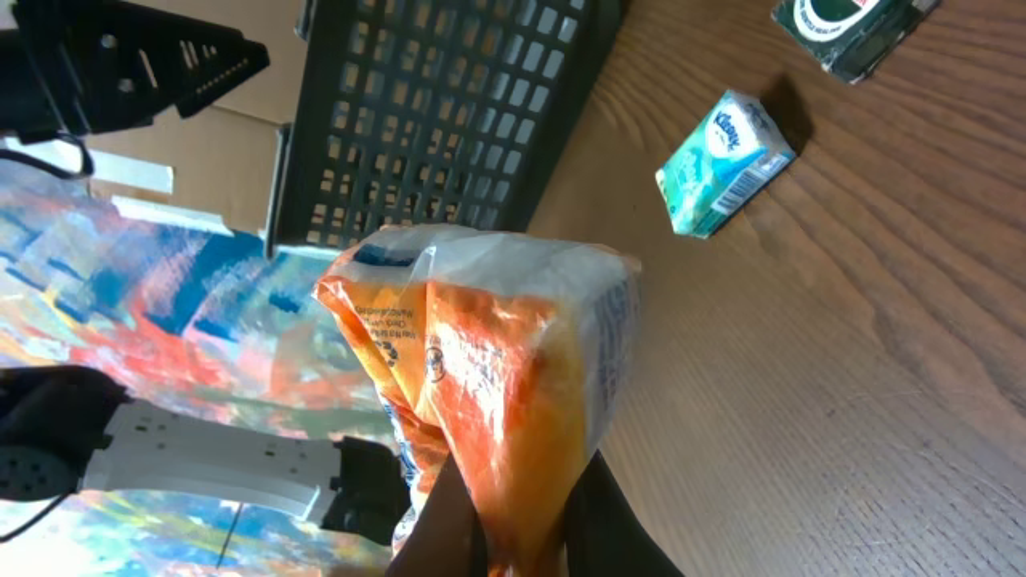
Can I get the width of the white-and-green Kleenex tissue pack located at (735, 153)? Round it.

Around 5cm.

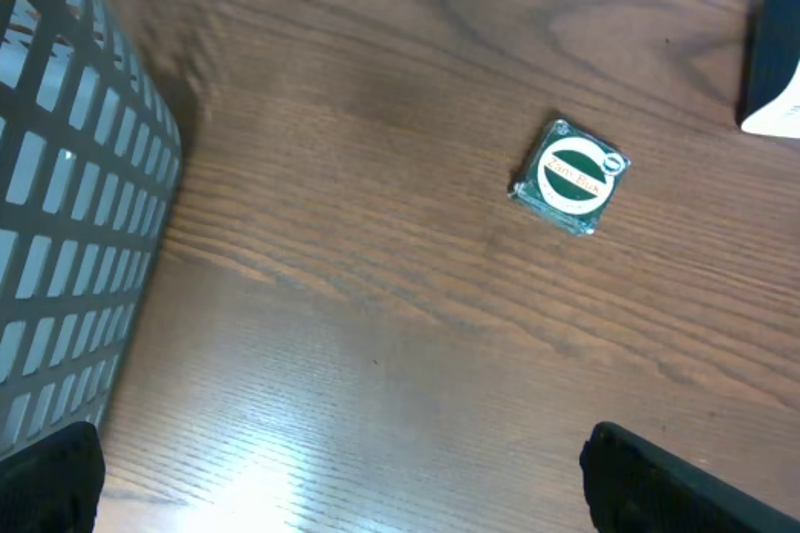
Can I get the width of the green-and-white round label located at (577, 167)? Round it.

Around 6cm.

